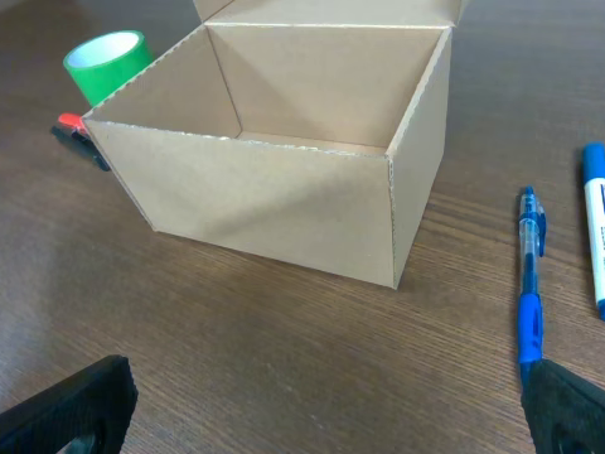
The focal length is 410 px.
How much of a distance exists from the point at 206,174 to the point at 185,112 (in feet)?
0.32

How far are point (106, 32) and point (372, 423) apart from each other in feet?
2.29

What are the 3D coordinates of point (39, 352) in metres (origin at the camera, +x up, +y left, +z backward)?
(-0.081, 0.169, -0.274)

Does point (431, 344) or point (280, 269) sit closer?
point (431, 344)

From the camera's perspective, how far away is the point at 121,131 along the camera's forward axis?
0.800 ft

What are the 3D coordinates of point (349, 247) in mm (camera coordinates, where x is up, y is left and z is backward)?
(-12, -28, -238)

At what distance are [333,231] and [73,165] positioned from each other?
310 millimetres

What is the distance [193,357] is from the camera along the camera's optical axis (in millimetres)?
248

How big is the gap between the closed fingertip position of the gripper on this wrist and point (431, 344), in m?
0.15

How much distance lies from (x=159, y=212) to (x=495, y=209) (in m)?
0.24

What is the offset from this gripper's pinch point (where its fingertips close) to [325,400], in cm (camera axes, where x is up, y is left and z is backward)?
(-5.7, -0.6, -12.0)

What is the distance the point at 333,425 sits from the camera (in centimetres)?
20.6

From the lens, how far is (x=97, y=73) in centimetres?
44.1

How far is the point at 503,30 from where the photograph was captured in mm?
430

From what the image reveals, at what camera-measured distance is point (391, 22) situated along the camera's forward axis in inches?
11.04

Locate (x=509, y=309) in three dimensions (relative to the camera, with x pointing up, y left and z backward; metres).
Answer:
(-0.047, -0.118, -0.224)

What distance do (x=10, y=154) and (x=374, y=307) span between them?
43.1 centimetres

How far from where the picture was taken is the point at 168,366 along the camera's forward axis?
0.813ft

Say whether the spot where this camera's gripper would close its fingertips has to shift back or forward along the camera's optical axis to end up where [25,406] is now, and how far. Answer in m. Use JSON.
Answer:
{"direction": "back", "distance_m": 0.024}

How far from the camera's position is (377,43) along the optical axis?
0.28 meters

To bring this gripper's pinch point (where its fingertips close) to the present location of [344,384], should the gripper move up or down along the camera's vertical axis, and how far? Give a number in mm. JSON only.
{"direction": "down", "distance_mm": 50}

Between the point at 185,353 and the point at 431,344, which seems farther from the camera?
the point at 185,353

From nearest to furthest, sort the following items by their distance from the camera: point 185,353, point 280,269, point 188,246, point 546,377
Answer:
1. point 546,377
2. point 185,353
3. point 280,269
4. point 188,246

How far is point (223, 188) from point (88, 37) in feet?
1.88

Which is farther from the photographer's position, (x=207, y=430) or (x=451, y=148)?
(x=451, y=148)

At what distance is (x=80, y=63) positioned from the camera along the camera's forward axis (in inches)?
18.60

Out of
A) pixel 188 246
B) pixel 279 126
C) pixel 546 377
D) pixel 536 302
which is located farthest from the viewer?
pixel 279 126
